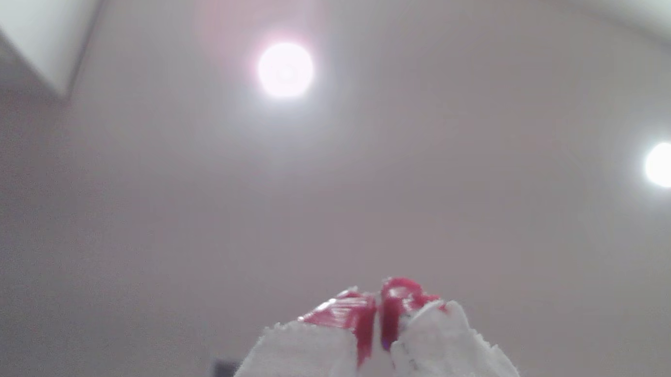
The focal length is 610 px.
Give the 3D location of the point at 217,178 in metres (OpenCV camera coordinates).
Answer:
(-0.117, -0.010, 0.590)

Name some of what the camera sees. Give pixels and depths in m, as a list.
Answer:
- ceiling [442, 214]: 0.615 m

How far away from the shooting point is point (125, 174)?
1.891 feet

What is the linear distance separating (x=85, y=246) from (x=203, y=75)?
8.48 inches

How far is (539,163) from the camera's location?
642 millimetres

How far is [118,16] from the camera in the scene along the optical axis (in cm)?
60.2

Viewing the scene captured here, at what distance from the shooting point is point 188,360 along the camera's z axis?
55.5 centimetres

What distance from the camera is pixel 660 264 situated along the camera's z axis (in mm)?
646

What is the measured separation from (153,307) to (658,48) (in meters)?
0.716

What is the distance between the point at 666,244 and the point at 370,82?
42.8 centimetres

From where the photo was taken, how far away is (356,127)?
2.025 ft

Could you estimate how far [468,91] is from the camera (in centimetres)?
64.3

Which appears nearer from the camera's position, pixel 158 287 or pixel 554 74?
pixel 158 287

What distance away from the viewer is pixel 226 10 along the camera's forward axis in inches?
24.41

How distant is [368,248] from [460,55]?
0.793ft

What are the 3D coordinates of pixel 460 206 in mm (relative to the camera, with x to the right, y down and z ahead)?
(131, 19, 619)
